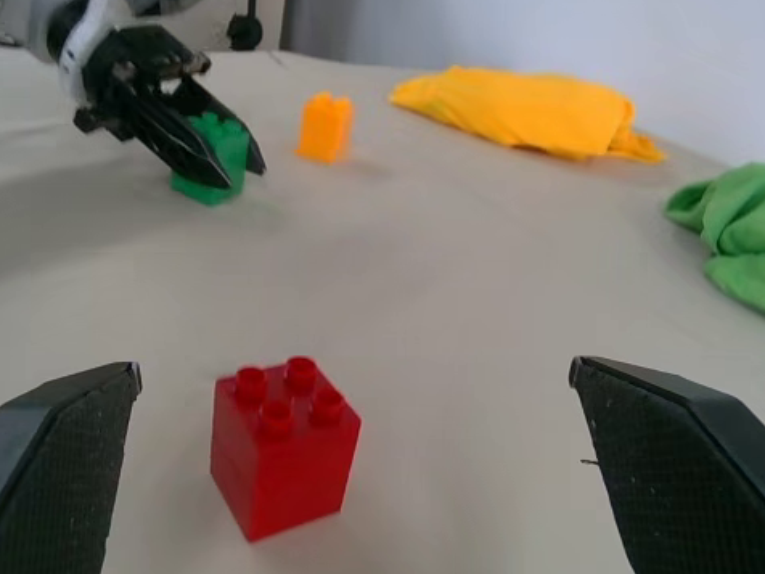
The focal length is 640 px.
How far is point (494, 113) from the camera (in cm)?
60.9
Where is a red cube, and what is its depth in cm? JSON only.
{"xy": [283, 444], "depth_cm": 16.9}
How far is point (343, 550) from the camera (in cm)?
18.5
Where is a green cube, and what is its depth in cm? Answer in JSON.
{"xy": [225, 150], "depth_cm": 36.8}
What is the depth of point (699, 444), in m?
0.071
